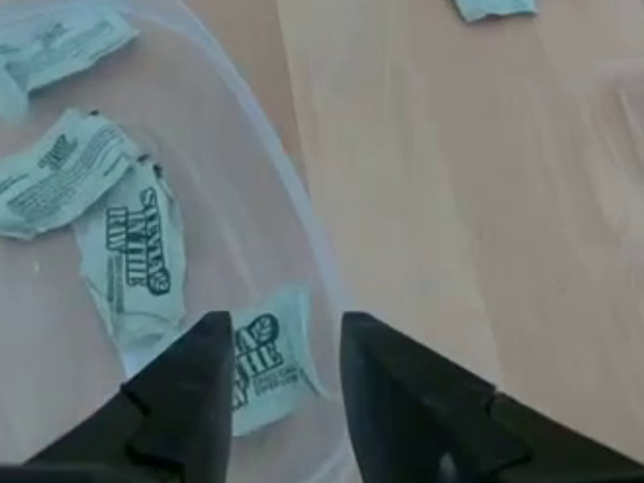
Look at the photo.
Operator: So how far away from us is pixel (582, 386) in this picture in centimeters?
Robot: roughly 19.4cm
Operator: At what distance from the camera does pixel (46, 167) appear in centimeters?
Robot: roughly 18.8cm
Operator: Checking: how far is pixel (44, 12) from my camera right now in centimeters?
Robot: roughly 21.3cm
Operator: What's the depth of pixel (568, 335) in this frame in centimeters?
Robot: roughly 19.9cm
